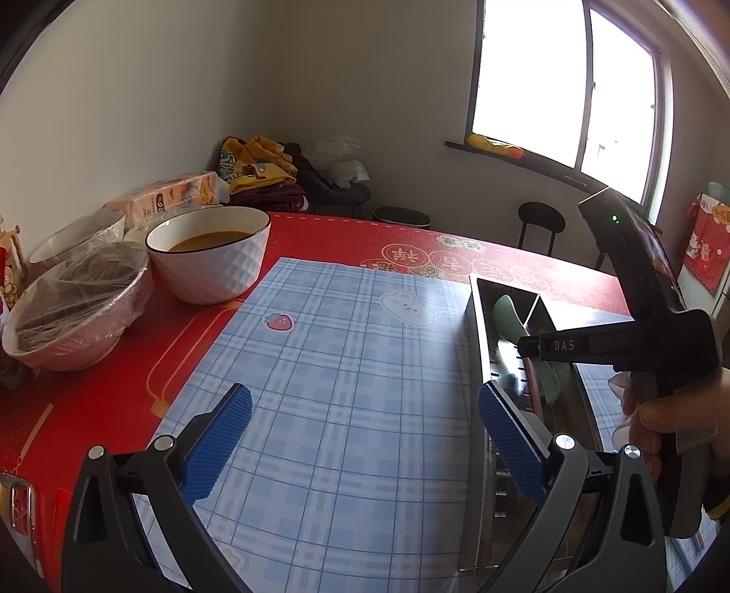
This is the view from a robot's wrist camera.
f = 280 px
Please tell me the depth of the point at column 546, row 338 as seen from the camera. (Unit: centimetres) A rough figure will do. 14 cm.
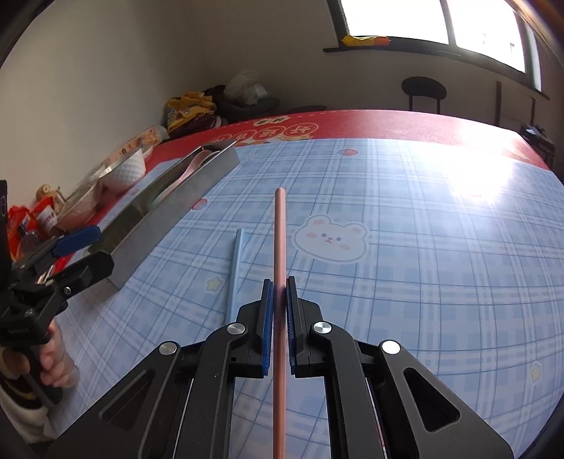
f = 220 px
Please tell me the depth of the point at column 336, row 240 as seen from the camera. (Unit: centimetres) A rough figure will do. 18 cm.
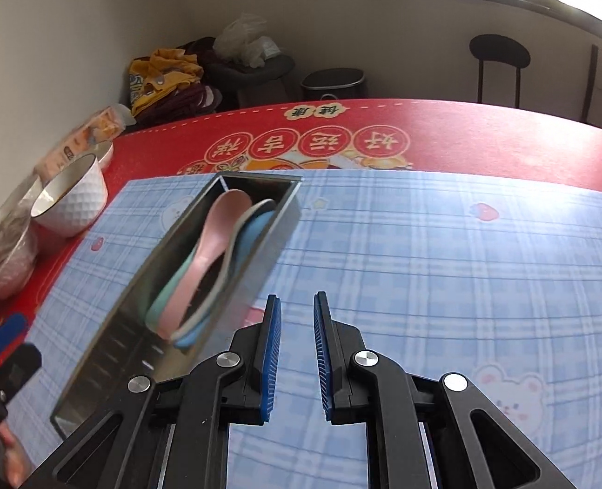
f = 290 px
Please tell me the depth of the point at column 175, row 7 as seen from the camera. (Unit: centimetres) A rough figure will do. 82 cm.
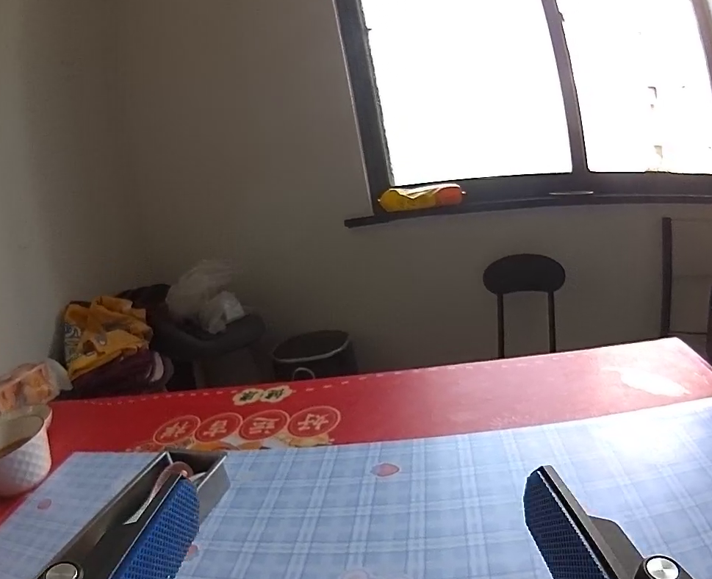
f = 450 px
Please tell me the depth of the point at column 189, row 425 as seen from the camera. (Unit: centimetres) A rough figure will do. 63 cm.
